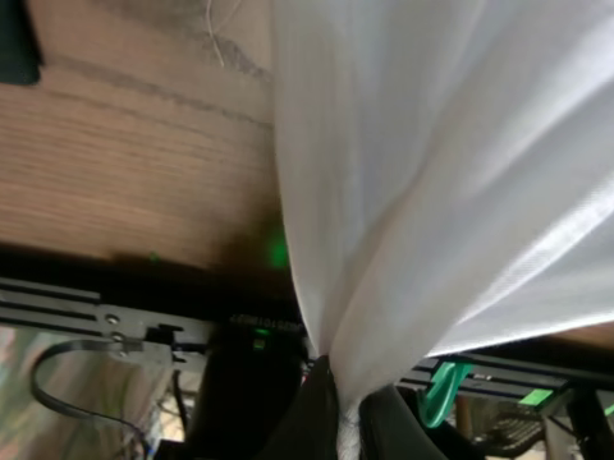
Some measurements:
Point (87, 128) vs point (485, 46): is the first one farther from the camera? Reply YES or NO.
Answer: YES.
Camera-to-point (488, 40) range? Give it in cm. Number only.
Answer: 15
Depth order question: does point (278, 188) come after point (111, 76) going away from the camera? Reply YES or NO.
Answer: YES.
